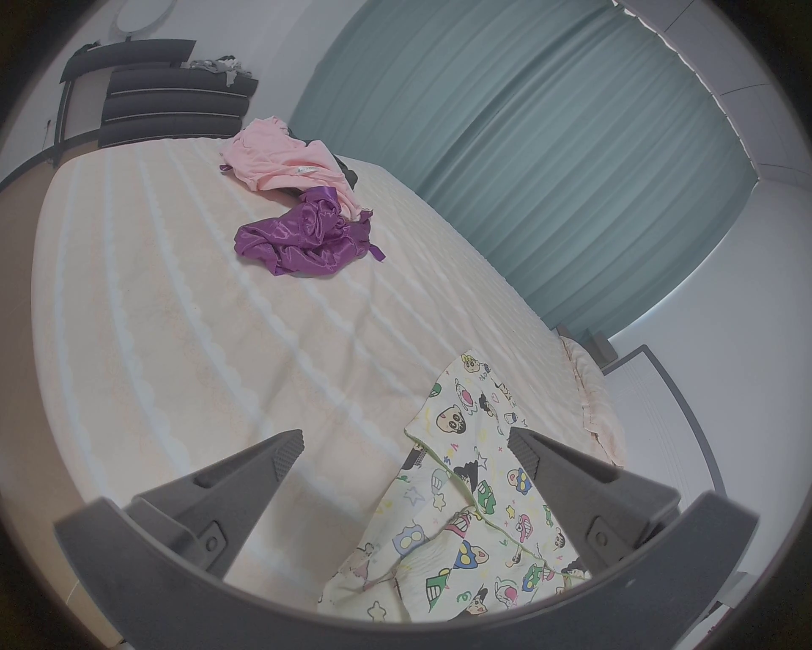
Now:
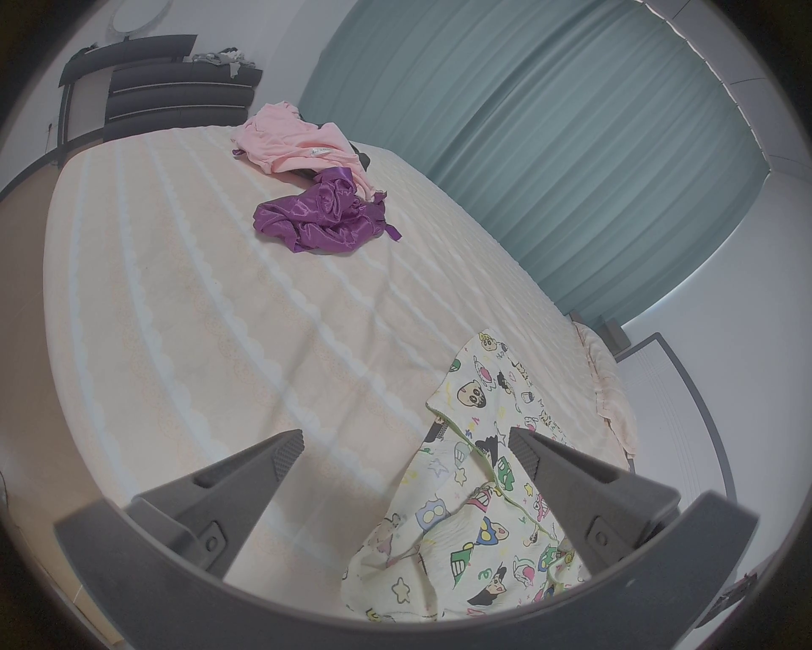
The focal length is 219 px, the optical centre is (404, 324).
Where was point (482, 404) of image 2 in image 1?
[462, 429]
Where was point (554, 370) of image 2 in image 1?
[539, 388]
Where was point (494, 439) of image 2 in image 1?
[473, 465]
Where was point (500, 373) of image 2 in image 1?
[482, 396]
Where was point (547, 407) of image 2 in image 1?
[532, 427]
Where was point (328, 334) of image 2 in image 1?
[306, 361]
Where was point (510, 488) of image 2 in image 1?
[491, 511]
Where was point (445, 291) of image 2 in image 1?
[428, 312]
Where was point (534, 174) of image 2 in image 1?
[522, 191]
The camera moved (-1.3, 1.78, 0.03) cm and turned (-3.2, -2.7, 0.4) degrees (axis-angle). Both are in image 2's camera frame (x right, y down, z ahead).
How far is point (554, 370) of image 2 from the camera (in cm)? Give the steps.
In image 1: (539, 388)
Lens distortion: too large to triangulate
Depth by eye ≈ 54.3 cm
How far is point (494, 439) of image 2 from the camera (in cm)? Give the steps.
In image 1: (473, 465)
Lens distortion: too large to triangulate
Depth by eye ≈ 25.1 cm
